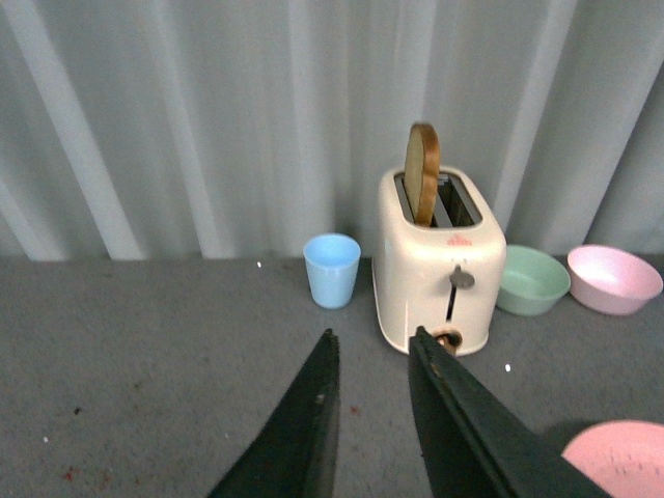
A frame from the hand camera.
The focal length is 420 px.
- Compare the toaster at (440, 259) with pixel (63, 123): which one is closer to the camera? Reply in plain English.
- The toaster at (440, 259) is closest.
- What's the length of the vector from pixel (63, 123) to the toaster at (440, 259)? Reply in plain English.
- That's roughly 517 mm.
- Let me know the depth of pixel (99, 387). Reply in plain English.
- Maybe 480 mm.
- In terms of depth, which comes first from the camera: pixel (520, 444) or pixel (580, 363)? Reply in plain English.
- Closer: pixel (520, 444)
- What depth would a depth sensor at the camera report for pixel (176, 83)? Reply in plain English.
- The camera is 517 mm from pixel (176, 83).
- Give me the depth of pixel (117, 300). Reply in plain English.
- Its depth is about 612 mm.
